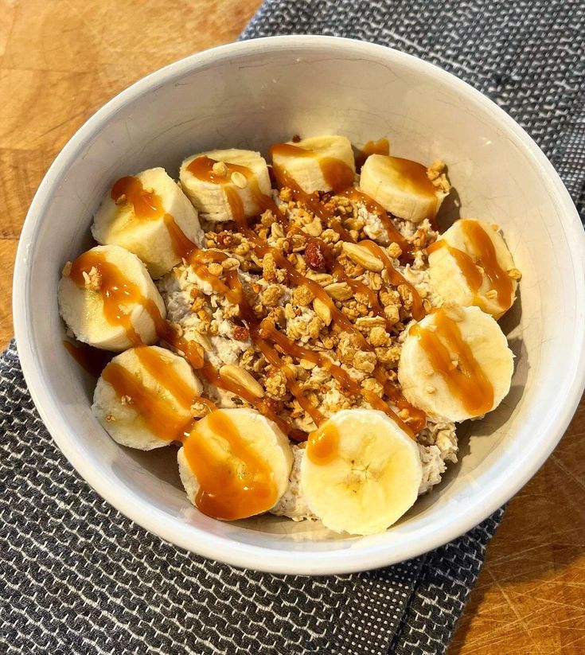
Looking through the camera, the sliced banana seen at (360, 471) is about twenty-three centimetres away.
The chopped nut seen at (241, 379) sits twenty-four centimetres from the camera.
From the lens, pixel (325, 467) is about twenty-three centimetres away.
